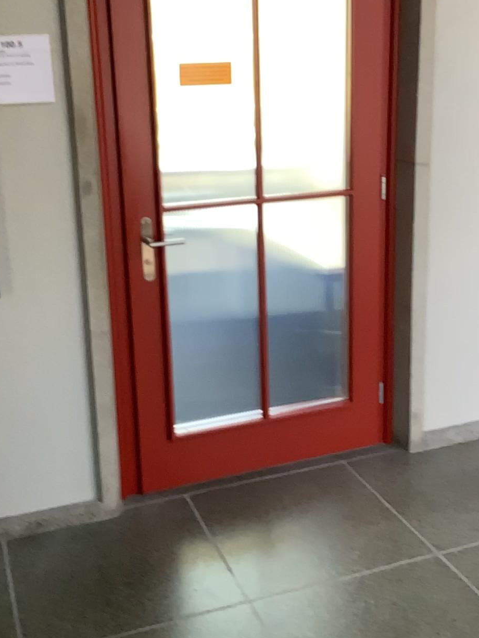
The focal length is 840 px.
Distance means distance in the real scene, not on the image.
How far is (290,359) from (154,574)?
0.99 meters

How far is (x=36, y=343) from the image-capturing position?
289 cm

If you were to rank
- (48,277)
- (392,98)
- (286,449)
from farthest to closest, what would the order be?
(286,449), (392,98), (48,277)

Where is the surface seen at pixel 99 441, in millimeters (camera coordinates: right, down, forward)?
(-506, 442, 3061)

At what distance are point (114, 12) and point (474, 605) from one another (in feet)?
7.13

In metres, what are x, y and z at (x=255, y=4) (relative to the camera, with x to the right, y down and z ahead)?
(0.06, -1.09, 2.84)

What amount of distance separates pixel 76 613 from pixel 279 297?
132 centimetres

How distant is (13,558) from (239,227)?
1.38 metres

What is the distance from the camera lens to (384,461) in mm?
3448

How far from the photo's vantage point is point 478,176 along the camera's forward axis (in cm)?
333

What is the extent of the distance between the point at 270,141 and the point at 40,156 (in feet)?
2.72

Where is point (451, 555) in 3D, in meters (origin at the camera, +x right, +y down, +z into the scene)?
(0.70, 0.78, 2.82)

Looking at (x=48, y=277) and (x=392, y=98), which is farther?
(x=392, y=98)

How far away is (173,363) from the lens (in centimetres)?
315

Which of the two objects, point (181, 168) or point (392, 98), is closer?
point (181, 168)

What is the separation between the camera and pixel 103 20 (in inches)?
105

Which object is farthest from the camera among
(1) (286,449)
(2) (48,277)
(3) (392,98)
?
(1) (286,449)

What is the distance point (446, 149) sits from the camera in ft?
10.6

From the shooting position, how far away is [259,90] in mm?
2926

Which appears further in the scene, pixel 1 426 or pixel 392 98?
pixel 392 98

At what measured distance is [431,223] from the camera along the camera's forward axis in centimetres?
330

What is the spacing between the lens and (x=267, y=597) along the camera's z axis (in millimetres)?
2636

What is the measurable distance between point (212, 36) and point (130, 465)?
5.26 feet
